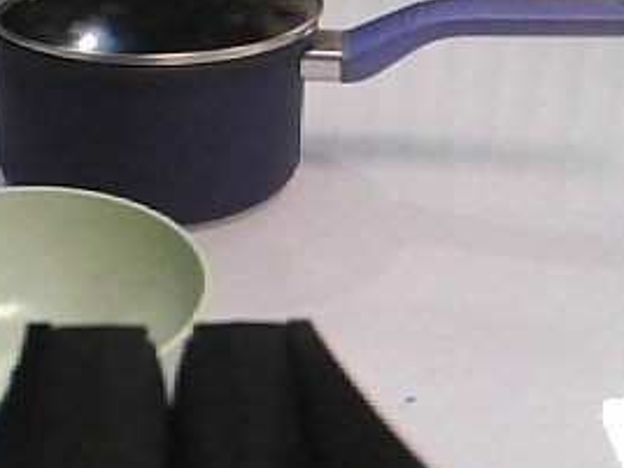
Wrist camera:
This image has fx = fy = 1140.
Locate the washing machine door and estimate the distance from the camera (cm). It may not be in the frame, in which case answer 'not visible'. not visible
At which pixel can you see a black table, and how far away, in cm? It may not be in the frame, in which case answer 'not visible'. not visible
distance from camera to the surface at (571, 362)? 48.0 cm
Where in the image do you see the green bowl, and how far from the camera (in cm)? It may not be in the frame, in which case answer 'not visible'. (5, 313), 46.0 cm
